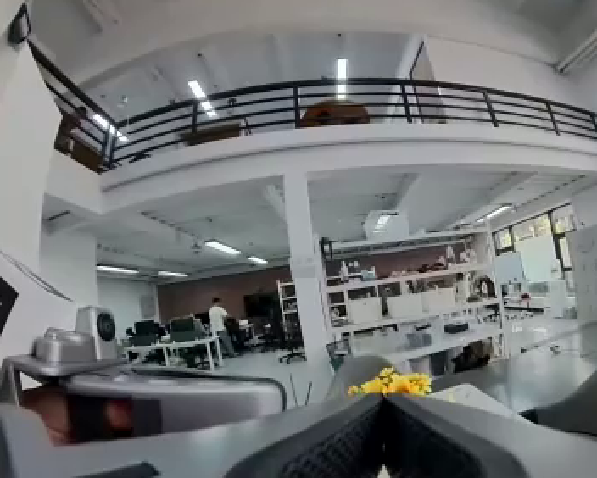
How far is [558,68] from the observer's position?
9.191 ft

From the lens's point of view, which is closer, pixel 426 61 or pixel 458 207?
pixel 426 61

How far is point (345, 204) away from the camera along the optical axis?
4.353 metres

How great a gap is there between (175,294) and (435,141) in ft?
26.957

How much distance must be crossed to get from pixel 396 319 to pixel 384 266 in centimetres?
461.3

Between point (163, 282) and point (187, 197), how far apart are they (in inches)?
247.97

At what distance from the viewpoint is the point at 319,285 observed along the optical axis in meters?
2.497

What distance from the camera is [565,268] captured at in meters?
3.672

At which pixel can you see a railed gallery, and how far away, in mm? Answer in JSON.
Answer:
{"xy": [343, 109], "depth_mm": 3122}

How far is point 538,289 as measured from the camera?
14.396 ft

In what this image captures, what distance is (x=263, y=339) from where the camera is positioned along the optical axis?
7386mm

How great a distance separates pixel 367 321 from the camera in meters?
2.425

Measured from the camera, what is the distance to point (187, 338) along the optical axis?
5.755 m

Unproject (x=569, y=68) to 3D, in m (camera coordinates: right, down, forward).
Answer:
(4.703, -3.608, 2.684)

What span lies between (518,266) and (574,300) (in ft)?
6.046

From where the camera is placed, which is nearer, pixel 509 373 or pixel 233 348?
pixel 509 373

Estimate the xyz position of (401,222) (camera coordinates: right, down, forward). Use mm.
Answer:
(1058, -188, 2544)

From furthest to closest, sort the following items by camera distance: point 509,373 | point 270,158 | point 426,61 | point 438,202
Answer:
point 438,202 → point 426,61 → point 270,158 → point 509,373
